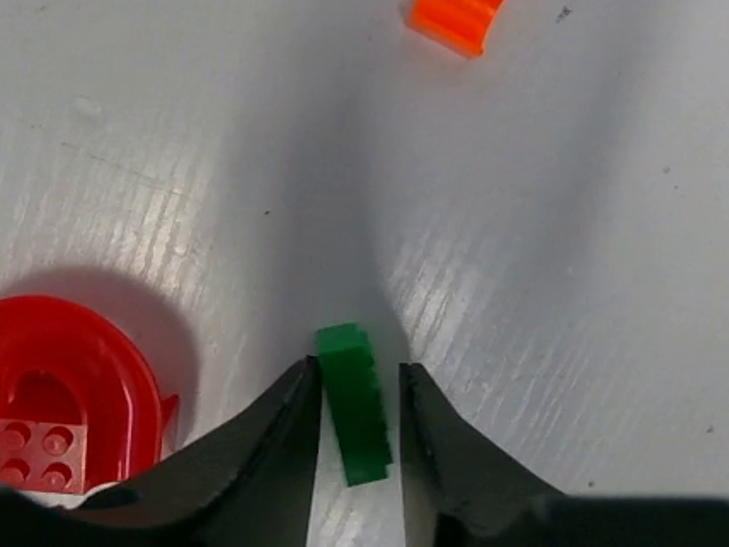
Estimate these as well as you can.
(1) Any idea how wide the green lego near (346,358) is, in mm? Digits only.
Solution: 11
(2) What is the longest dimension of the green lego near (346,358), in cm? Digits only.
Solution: 3.6
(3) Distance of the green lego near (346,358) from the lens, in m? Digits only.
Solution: 0.143
